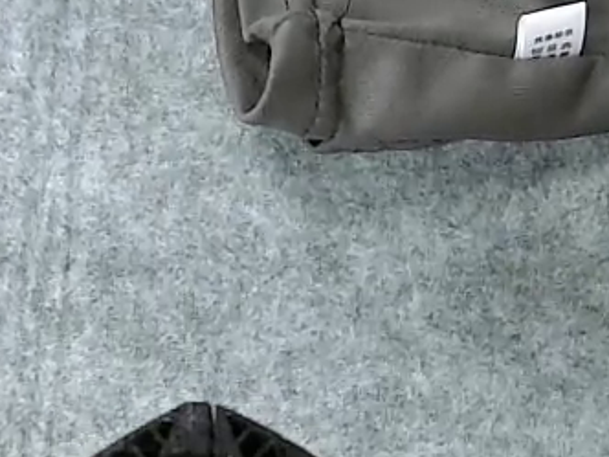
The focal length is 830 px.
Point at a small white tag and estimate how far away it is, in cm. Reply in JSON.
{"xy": [554, 32], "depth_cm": 19.7}
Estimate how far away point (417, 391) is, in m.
0.21
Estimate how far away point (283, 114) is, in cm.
19.2
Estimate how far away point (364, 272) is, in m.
0.21
